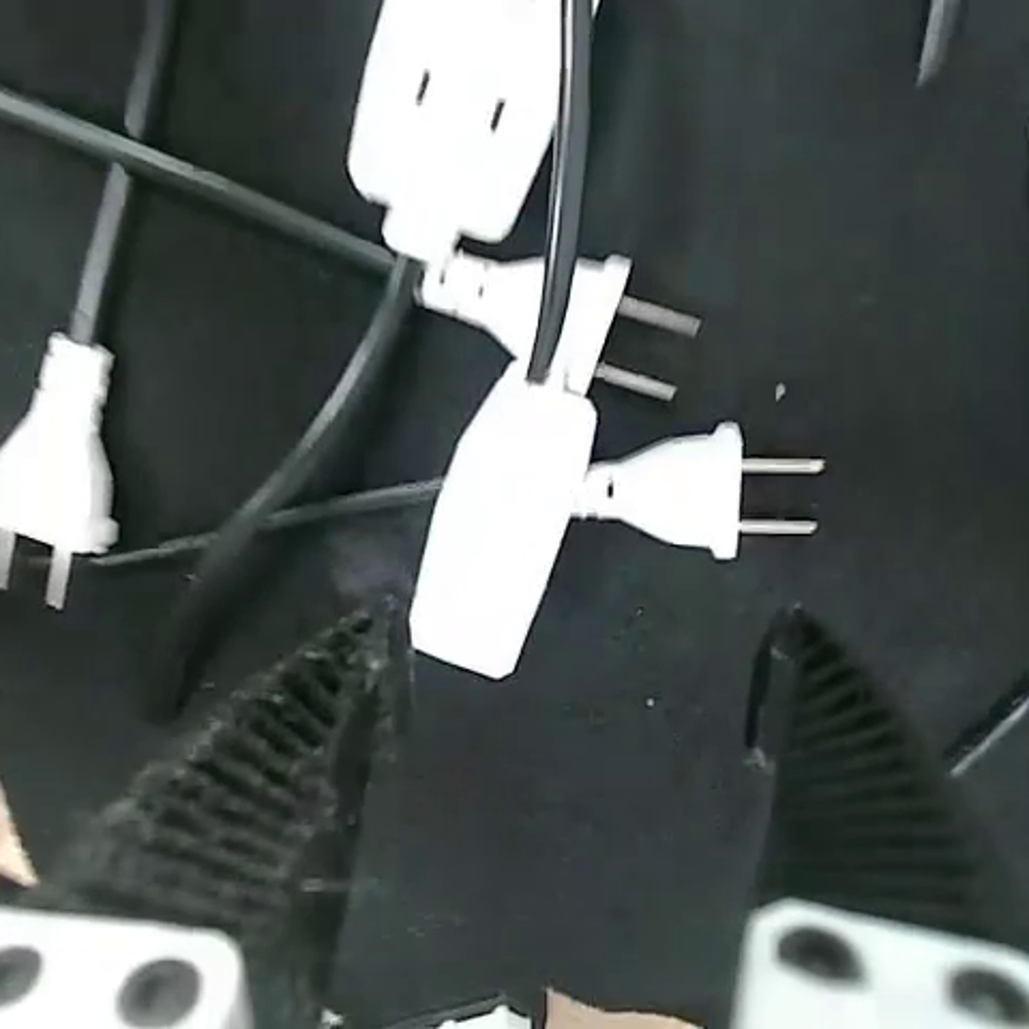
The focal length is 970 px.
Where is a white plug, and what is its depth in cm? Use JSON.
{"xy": [46, 491], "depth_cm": 19.5}
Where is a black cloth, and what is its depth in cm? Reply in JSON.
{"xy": [828, 209], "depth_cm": 17.1}
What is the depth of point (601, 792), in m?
0.227
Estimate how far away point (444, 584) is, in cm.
17.6
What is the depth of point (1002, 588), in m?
0.200
